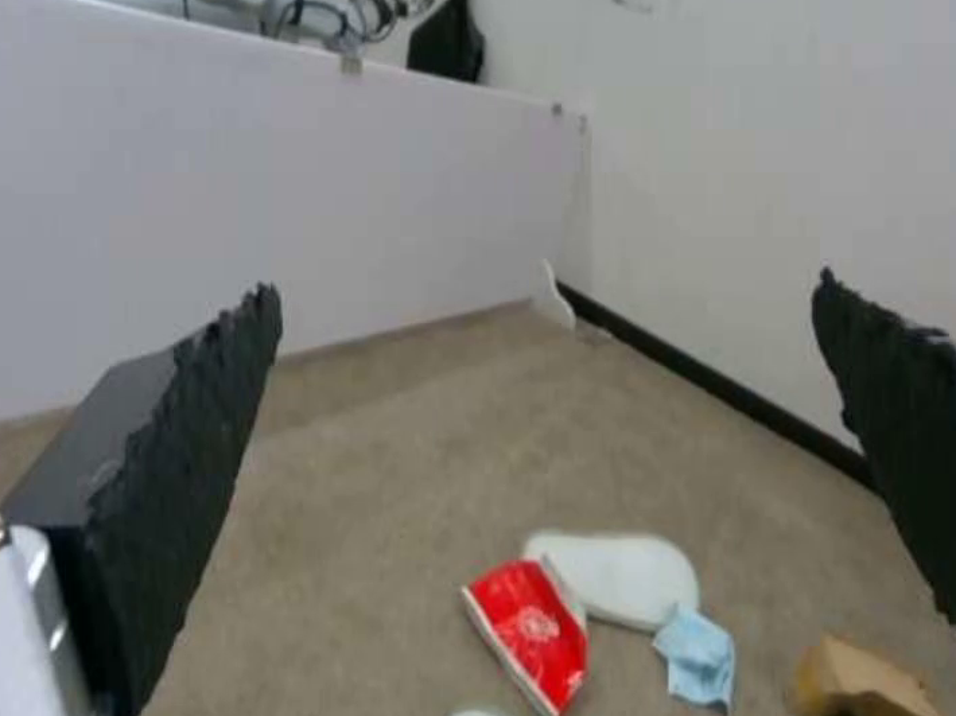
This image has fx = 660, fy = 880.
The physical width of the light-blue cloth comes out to 98 mm.
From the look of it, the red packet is 752 mm from the camera.
